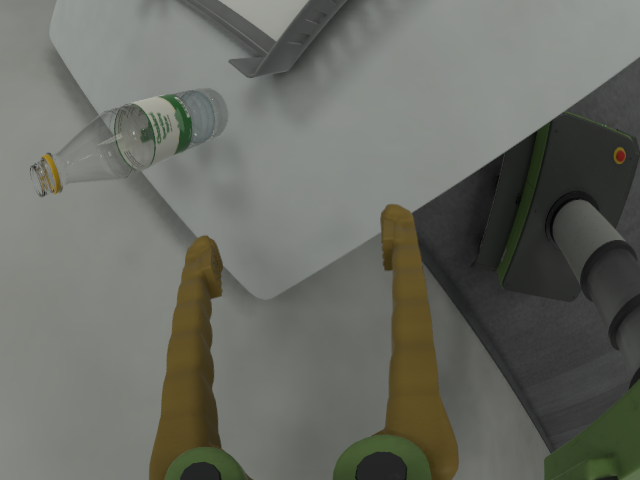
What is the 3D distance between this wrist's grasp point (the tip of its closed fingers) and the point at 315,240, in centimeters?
17.3

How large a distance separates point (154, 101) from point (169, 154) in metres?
0.053

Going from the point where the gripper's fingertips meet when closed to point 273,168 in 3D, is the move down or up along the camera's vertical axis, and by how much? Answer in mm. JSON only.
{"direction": "up", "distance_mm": 78}

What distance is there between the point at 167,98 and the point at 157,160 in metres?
0.061

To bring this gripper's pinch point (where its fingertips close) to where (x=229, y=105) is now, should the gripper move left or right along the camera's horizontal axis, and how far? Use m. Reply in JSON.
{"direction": "left", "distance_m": 0.088}

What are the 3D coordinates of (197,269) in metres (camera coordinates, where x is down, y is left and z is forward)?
(0.014, 0.059, 0.133)

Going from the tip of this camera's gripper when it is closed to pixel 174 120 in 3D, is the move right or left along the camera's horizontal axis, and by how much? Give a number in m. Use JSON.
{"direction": "left", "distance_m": 0.118}

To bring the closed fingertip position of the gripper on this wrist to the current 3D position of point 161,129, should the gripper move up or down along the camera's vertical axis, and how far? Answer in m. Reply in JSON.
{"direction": "up", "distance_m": 0.094}

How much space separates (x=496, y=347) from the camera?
124.6cm

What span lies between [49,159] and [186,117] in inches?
5.23

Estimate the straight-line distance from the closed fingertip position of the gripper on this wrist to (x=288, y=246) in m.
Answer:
0.195

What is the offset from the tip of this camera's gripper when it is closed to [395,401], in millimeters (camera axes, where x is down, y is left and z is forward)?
(37, -29, -116)

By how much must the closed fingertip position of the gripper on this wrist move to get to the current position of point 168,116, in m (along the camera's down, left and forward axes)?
(-0.108, 0.121, 0.047)

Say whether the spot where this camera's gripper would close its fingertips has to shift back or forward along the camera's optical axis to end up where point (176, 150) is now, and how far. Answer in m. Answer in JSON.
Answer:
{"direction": "forward", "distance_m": 0.074}

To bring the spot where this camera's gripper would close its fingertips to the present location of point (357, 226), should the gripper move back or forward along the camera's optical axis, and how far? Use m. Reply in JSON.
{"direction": "forward", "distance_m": 0.144}

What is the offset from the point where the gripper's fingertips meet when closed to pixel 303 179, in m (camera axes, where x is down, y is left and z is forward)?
(-0.064, 0.005, 0.137)

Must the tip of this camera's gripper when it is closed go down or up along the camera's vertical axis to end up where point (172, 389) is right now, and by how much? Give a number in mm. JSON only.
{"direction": "down", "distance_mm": 42}

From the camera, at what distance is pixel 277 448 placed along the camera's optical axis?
36.8cm

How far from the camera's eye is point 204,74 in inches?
11.06

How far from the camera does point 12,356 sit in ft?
0.603
